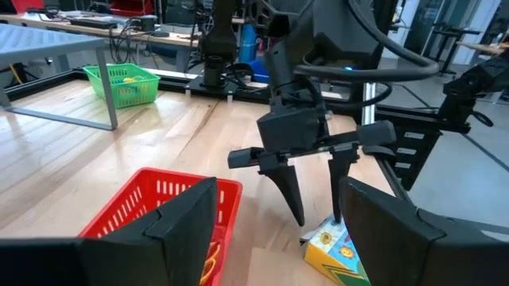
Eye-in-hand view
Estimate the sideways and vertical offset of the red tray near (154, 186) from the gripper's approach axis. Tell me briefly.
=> It's 121 mm left and 82 mm down.
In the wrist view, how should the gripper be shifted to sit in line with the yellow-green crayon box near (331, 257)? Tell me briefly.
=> 60 mm right and 126 mm down.
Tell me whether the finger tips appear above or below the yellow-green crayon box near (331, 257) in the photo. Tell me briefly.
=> In the photo, the finger tips are above the yellow-green crayon box near (331, 257).
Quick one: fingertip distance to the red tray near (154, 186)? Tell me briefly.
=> Around 209 mm to the red tray near (154, 186).
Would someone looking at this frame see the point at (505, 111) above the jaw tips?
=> Yes.
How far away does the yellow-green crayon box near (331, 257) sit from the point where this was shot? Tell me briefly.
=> Close to 242 mm.
